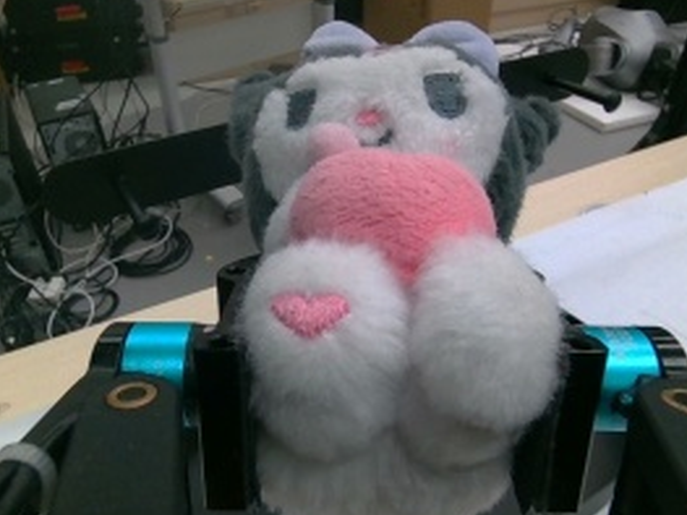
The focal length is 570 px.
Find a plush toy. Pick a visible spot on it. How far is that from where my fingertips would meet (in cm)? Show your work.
Where the fingertips would meet: at (370, 305), depth ≈ 11.2 cm
Plush toy: at (400, 320), depth ≈ 7.0 cm
Forward = object depth − fingertip depth = 7.0 − 11.2 = -4.2 cm
Right of the fingertips ≈ 0.0 cm
Down from the fingertips ≈ -0.1 cm
Straight-line distance = √(forward² + right² + down²) = √((-4.2)² + 0.0² + (-0.1)²) = 4.2 cm
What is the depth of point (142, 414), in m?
0.07
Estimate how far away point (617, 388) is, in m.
0.08
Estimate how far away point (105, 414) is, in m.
0.07
